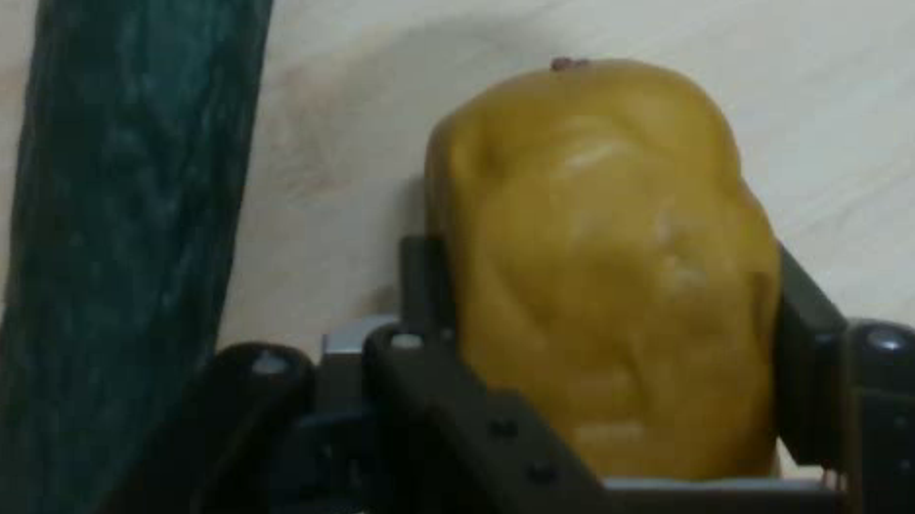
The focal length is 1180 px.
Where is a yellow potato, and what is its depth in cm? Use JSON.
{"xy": [612, 280], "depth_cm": 15.1}
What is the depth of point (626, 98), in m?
0.165
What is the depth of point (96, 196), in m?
0.180
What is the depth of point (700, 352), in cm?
14.9
